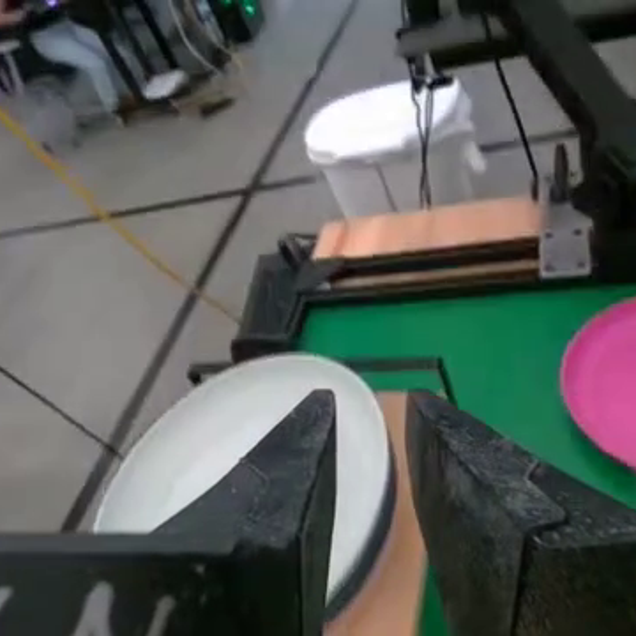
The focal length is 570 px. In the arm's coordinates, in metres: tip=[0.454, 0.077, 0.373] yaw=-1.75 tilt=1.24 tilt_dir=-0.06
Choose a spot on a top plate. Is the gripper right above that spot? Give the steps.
Top plate: at (196, 433)
Where the gripper would land: below the picture
Error right in the picture: about -0.156 m
Error up in the picture: about 0.167 m
Picture right, in the arm's axes = (cos(yaw), sin(yaw)) = (cos(-1.75), sin(-1.75)) = (-0.178, -0.984)
Picture up, in the arm's axes = (-sin(yaw), cos(yaw)) = (0.984, -0.178)
Move = error right * picture right + error up * picture up = -0.156 * (-0.178, -0.984) + 0.167 * (0.984, -0.178) = (0.192, 0.124) m
Target = tip + move = (0.454, 0.077) + (0.192, 0.124) = (0.646, 0.201) m
Length of the move = sqrt(0.192^2 + 0.124^2) = 0.229 m
Lined up (within 0.02 m)? 0.229 >= 0.02, so no
